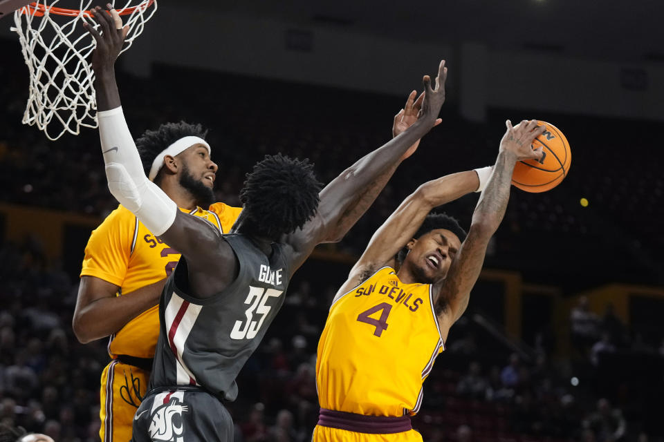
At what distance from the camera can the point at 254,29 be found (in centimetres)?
3716

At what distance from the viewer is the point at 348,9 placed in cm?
3511

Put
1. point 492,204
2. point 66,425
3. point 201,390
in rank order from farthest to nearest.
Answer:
point 66,425 > point 492,204 > point 201,390

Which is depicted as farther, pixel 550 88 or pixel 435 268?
pixel 550 88

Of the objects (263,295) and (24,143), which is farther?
(24,143)

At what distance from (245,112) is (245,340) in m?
28.4

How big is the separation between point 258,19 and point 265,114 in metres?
3.57

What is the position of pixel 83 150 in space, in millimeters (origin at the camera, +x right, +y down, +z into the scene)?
(-3727, -1063, 26476)

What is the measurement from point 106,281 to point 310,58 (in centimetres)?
3148

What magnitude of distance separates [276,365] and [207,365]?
576 inches

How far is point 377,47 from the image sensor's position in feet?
127

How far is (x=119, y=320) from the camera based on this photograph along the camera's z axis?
21.0 ft

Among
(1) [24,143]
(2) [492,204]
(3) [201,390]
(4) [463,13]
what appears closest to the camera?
(3) [201,390]

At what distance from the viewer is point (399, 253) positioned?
8.69 metres

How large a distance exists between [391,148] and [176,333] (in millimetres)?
1635

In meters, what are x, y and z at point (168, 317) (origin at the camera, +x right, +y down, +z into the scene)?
(-0.53, 0.31, 5.68)

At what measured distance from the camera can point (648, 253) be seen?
3222cm

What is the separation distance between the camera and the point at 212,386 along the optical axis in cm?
572

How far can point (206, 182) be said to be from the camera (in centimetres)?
700

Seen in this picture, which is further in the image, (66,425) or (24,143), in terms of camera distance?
(24,143)

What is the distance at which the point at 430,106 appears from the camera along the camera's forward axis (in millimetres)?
7232

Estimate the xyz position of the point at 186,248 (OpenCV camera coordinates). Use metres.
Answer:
(-0.44, 0.08, 5.38)

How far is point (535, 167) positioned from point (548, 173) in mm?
76
